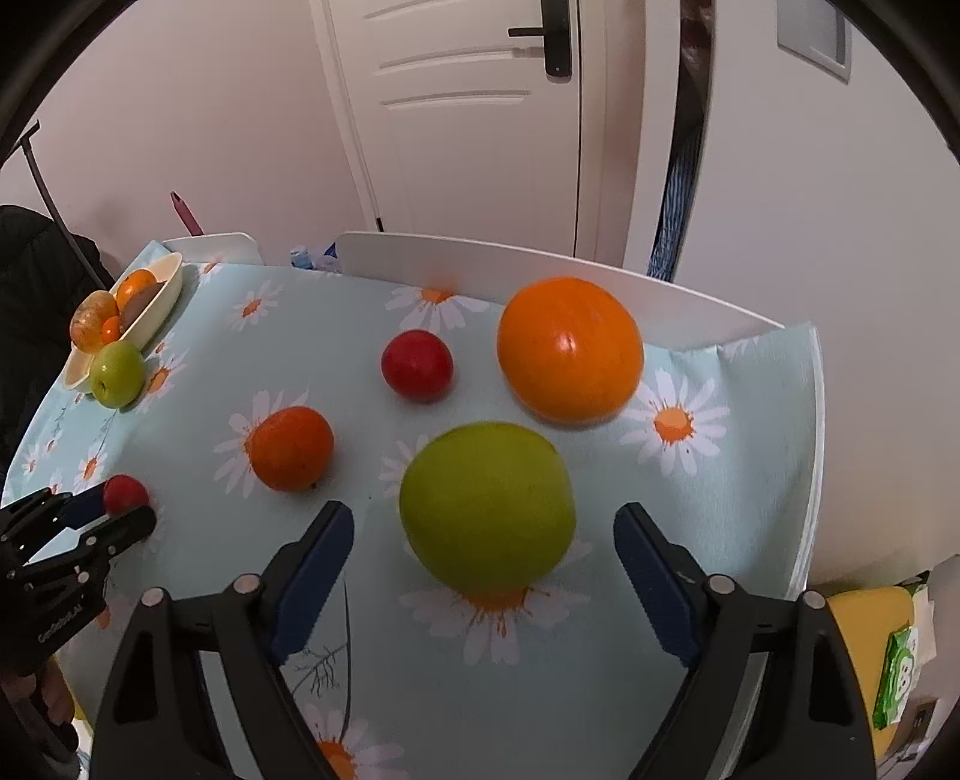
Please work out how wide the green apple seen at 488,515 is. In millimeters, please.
48

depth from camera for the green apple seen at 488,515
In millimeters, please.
89

